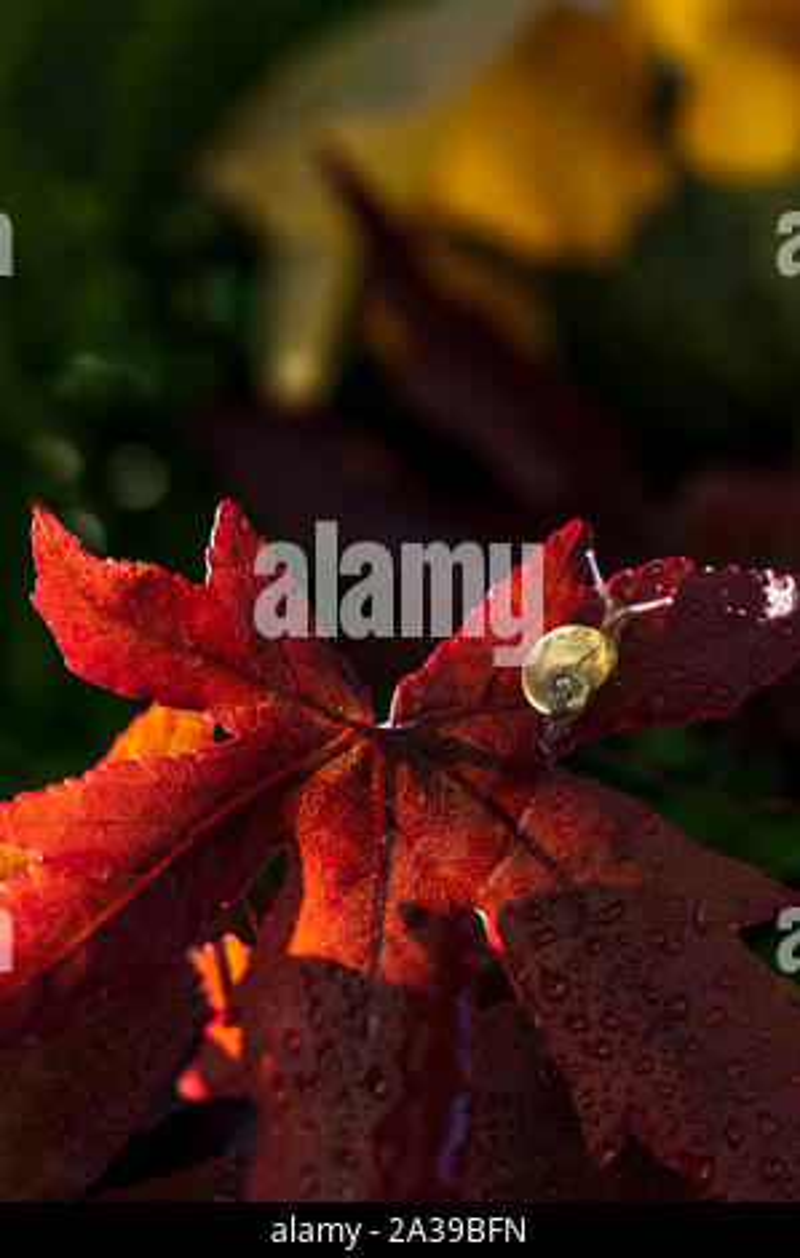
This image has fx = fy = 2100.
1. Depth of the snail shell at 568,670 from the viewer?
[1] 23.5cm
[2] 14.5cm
1
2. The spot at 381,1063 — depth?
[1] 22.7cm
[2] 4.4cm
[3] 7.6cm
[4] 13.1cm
1
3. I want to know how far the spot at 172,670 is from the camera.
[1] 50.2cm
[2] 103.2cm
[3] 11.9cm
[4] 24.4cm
4
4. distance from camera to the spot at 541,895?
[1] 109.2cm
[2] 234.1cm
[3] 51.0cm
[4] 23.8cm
4
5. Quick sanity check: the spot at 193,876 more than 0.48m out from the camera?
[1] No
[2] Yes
1
